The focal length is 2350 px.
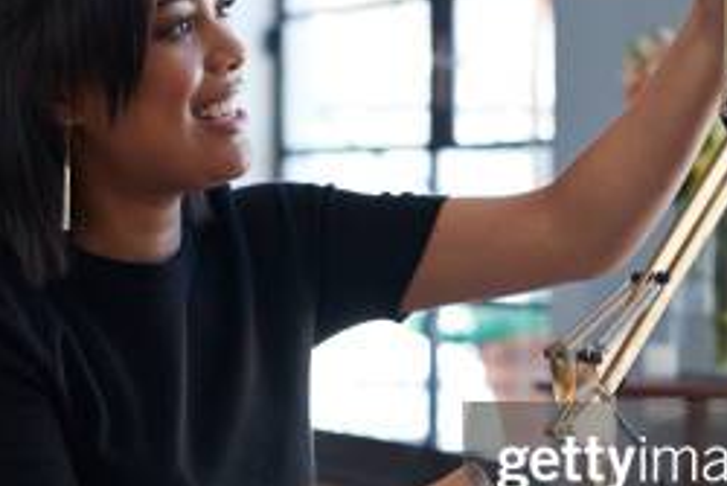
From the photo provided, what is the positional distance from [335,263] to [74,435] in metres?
0.28

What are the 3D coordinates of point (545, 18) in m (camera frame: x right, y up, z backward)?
(0.34, 0.42, -4.48)

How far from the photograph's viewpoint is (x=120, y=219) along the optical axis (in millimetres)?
1461

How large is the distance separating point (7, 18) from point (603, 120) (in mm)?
2653

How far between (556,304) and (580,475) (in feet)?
10.9

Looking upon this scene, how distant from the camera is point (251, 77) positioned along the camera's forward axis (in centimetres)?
547

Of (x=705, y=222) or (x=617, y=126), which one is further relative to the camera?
(x=617, y=126)

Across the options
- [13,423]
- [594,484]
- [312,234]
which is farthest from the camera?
[312,234]

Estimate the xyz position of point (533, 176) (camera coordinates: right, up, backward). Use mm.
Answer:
(326, 128, -4529)

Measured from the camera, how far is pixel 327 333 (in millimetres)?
1610

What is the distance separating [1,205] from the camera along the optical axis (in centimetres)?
139

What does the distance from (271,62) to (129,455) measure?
4211 mm

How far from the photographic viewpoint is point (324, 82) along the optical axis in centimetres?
535

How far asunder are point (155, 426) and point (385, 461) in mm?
3612

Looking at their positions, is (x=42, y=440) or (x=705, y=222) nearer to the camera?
(x=705, y=222)

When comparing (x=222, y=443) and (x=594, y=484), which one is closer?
(x=594, y=484)

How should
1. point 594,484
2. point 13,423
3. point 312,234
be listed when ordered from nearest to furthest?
point 594,484 → point 13,423 → point 312,234

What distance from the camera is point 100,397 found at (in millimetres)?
1374

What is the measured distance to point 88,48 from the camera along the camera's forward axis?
1379 millimetres

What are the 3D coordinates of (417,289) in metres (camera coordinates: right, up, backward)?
(0.04, -0.03, -1.59)

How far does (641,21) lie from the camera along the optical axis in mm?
3855

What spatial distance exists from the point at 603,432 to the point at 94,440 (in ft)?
1.56

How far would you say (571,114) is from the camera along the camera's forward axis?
160 inches
